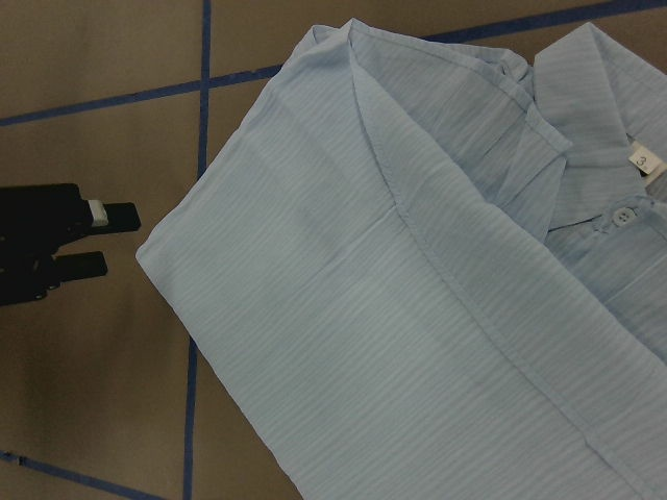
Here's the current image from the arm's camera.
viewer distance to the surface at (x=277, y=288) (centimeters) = 40
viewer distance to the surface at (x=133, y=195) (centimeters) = 48
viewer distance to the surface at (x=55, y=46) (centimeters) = 55
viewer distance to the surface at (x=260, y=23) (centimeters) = 43
